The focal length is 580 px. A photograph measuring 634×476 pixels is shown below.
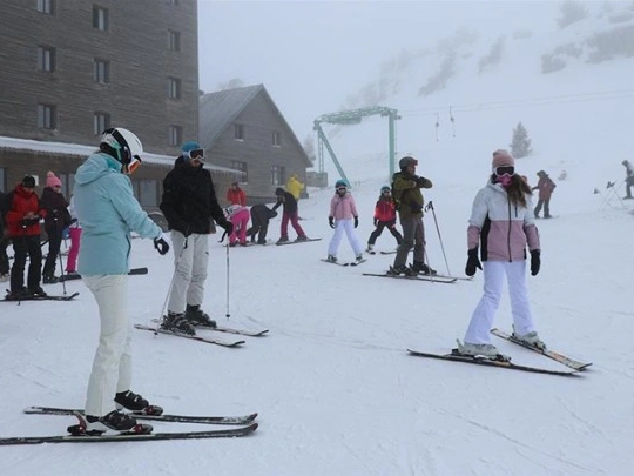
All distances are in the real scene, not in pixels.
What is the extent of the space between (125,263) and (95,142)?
2544 cm

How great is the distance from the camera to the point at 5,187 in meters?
22.9

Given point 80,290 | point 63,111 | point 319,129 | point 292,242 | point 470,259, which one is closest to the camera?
point 470,259

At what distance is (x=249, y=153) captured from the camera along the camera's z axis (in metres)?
35.9

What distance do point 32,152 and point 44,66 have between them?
5.44 meters

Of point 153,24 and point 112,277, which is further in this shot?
point 153,24

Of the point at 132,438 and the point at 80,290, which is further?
the point at 80,290

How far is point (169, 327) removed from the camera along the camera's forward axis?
21.0 ft

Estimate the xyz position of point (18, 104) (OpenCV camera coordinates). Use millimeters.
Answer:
(-12597, -5644, 24298)

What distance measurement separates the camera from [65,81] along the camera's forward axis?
25989 mm

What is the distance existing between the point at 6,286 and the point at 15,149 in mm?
12863

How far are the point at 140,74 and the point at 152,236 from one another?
2781cm

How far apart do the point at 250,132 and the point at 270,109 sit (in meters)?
2.76

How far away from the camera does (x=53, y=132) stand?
25575 mm

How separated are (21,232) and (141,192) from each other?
19.6 meters

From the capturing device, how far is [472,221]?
546cm

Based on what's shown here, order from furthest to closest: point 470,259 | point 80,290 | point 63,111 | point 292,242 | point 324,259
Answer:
1. point 63,111
2. point 292,242
3. point 324,259
4. point 80,290
5. point 470,259

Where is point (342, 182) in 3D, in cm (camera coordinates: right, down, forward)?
(55, -120, 1266)

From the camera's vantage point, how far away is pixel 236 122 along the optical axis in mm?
35160

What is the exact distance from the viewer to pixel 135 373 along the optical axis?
519 centimetres

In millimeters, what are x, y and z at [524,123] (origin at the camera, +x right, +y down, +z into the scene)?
(24383, -13406, 68679)

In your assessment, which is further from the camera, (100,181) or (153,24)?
(153,24)

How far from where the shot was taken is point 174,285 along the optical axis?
624 cm
